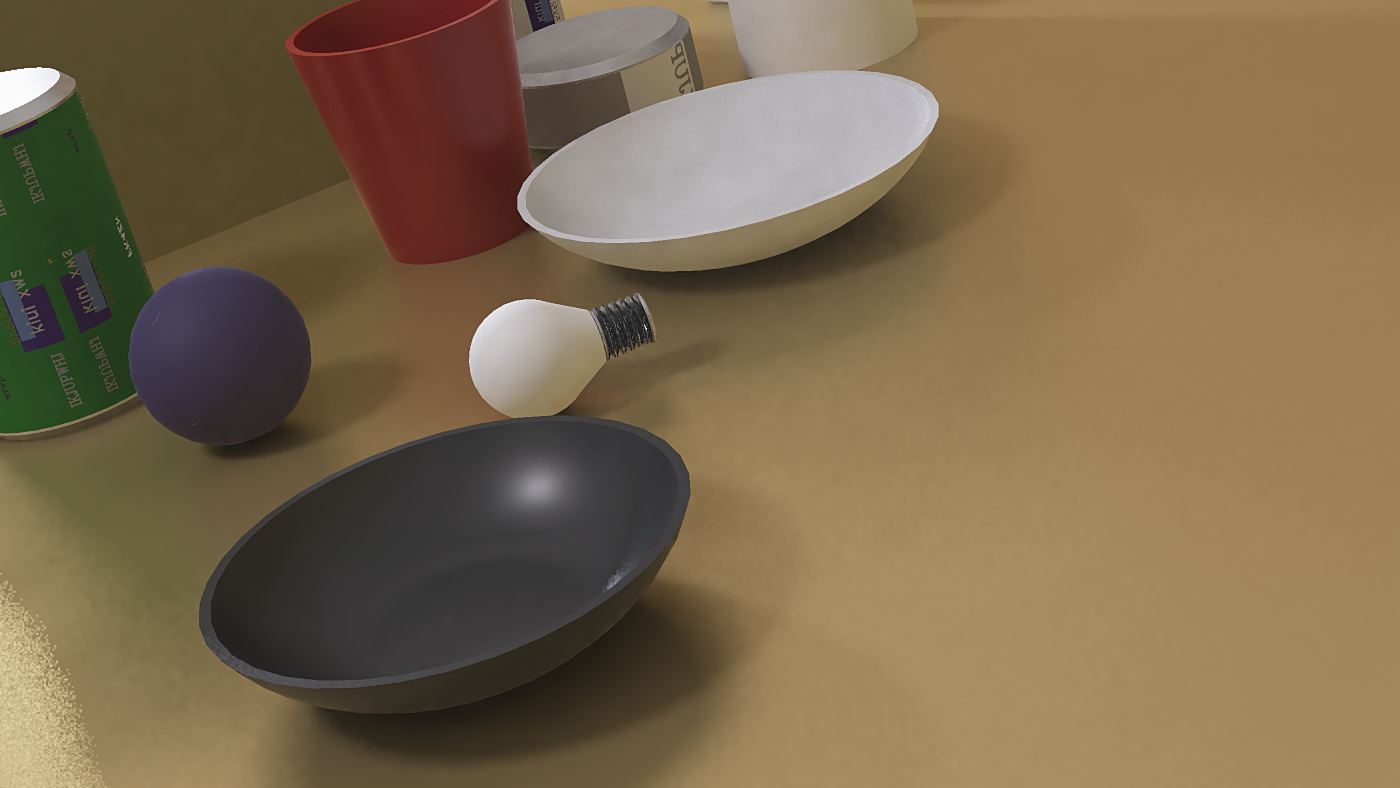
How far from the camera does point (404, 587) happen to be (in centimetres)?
57.3

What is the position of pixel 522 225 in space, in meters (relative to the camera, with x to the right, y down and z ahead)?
(-0.066, -0.063, 0.806)

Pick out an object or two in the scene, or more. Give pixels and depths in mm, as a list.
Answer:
- can (602, 70): 857 mm
- bowl (731, 170): 799 mm

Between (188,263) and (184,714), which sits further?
(188,263)

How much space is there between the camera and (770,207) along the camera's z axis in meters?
0.759

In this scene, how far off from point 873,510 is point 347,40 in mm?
355

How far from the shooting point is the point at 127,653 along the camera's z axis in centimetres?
58.5

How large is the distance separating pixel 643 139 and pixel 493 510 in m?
0.257

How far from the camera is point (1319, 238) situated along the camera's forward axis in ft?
2.108

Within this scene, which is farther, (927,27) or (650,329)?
(927,27)

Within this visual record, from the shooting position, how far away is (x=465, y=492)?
59.0 centimetres

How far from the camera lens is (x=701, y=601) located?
0.539 meters

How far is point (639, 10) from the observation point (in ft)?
2.996

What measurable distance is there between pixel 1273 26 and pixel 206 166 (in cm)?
42.6

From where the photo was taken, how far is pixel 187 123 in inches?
34.37

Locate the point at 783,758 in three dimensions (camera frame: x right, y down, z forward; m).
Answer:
(0.018, 0.080, 0.472)

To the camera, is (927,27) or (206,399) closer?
(206,399)

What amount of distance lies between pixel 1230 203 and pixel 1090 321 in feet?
0.275
